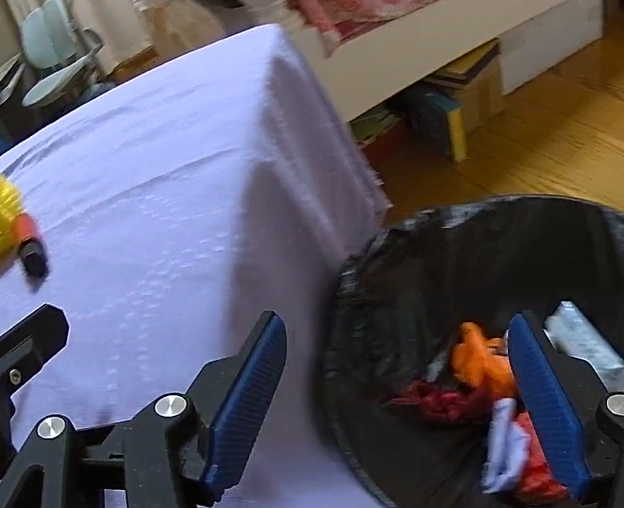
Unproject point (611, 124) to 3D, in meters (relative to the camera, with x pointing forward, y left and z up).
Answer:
(0.928, -0.792, 0.340)

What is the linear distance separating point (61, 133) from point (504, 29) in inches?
40.44

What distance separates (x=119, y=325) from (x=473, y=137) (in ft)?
3.512

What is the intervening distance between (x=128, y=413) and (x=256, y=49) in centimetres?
31.6

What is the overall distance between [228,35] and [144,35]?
2124mm

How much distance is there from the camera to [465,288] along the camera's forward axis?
334mm

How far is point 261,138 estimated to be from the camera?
27.0 cm

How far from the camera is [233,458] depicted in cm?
7.6

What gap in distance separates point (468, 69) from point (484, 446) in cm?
89.7

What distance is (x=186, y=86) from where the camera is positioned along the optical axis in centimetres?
35.8

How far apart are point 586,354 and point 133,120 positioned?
422 millimetres

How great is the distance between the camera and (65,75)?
193.1cm

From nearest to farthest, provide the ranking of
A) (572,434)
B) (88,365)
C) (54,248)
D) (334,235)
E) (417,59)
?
(572,434), (88,365), (54,248), (334,235), (417,59)

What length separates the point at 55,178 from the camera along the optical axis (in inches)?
13.93

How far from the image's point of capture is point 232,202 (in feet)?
0.723

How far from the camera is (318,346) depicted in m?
0.305

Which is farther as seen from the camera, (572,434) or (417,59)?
(417,59)

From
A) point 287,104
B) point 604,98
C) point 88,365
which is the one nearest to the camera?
point 88,365

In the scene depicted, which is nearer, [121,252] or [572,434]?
[572,434]

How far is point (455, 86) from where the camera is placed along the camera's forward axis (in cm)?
94.0

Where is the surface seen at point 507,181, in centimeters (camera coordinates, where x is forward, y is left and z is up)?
(93.6, -45.4, 16.8)

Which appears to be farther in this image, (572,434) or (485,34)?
(485,34)

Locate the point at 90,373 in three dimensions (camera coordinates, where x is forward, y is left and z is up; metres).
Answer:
(0.178, 0.104, -0.056)
